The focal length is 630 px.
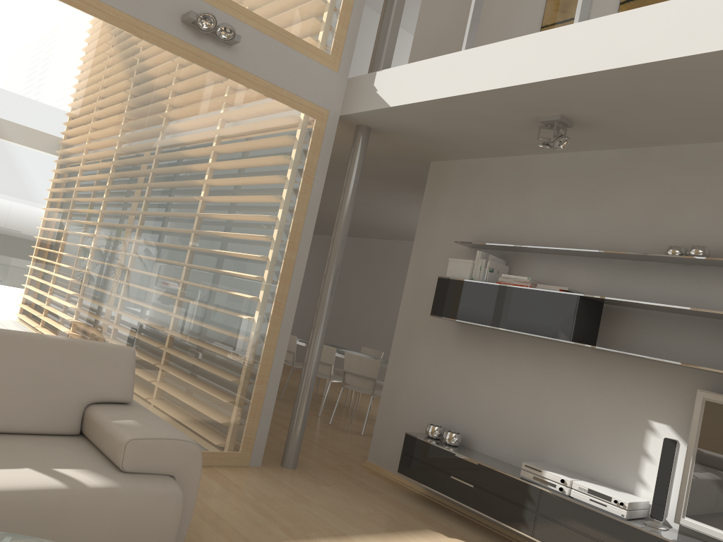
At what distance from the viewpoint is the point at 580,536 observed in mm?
3546

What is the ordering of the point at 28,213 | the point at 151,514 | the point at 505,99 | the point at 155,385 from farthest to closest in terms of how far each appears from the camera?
the point at 155,385 > the point at 505,99 > the point at 28,213 > the point at 151,514

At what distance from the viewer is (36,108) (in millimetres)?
3473

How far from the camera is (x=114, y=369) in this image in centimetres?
302

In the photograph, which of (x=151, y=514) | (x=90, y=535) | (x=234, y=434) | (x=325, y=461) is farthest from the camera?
(x=325, y=461)

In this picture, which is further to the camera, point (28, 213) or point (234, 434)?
point (234, 434)

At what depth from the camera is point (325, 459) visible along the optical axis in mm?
5242

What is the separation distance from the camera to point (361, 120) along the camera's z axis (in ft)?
15.7

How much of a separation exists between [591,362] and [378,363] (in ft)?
9.88

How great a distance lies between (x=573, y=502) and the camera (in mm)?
3618

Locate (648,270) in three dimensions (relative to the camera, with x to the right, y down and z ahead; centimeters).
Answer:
(178, 0, 388)

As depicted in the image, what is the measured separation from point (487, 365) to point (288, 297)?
1.56 metres

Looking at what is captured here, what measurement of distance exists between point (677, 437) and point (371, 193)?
4735mm

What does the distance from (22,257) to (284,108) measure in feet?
6.54

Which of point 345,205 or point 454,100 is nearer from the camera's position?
point 454,100

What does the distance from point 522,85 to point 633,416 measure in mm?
2065

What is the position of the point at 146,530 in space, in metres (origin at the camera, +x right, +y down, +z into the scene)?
(-0.84, 1.01, 2.44)

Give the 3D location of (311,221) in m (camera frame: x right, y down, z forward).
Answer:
(-0.37, -0.37, 4.72)

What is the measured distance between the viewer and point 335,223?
4869 millimetres

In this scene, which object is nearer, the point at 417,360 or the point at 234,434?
the point at 234,434

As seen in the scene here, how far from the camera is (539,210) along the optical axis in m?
4.58

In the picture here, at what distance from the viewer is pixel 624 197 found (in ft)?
13.5

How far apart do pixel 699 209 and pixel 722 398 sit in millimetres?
1116
